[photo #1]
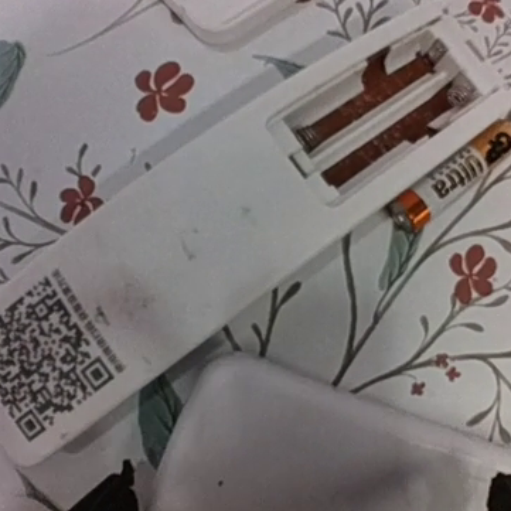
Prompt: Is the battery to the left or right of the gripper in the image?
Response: right

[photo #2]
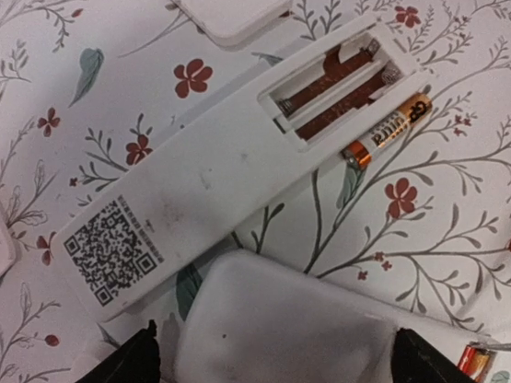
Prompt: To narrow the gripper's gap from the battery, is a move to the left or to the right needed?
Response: right

